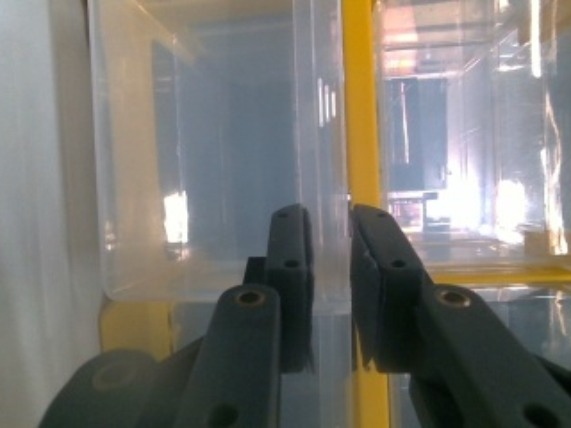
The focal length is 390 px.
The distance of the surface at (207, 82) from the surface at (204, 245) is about 7 centimeters.
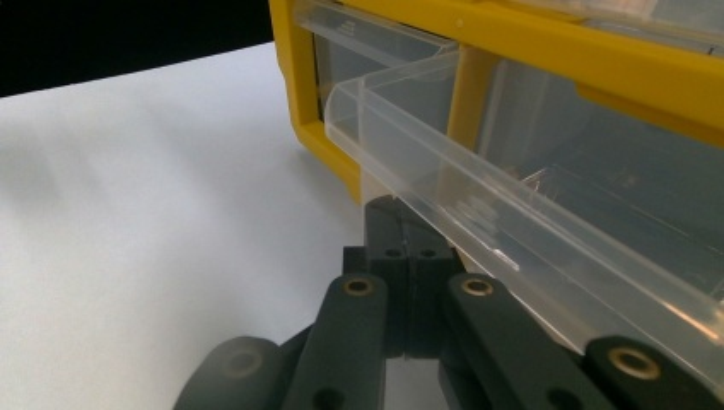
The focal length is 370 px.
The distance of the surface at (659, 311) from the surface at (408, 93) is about 8 centimeters.
